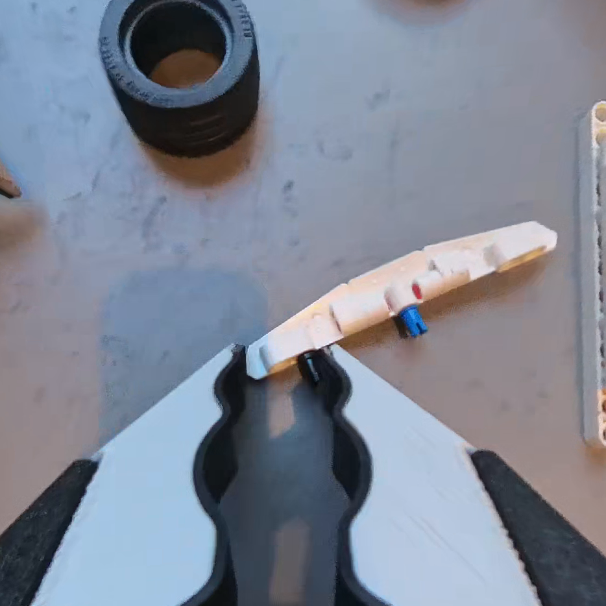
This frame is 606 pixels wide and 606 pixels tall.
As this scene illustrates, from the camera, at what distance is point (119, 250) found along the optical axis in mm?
162

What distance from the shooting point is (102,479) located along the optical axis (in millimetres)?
84

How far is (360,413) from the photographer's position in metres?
0.105

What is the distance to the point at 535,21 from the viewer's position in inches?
7.51

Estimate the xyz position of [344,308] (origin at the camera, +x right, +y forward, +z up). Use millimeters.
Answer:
(11, 151, -3)

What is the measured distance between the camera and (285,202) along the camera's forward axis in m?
0.169

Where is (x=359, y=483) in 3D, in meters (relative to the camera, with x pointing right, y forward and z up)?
(0.010, 0.092, -0.034)

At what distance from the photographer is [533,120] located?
18.1 centimetres

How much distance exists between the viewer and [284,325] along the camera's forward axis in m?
0.150

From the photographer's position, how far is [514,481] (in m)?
0.087

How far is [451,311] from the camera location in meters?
0.162

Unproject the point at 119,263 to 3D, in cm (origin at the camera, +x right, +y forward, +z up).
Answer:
(-5.6, 16.1, 1.0)
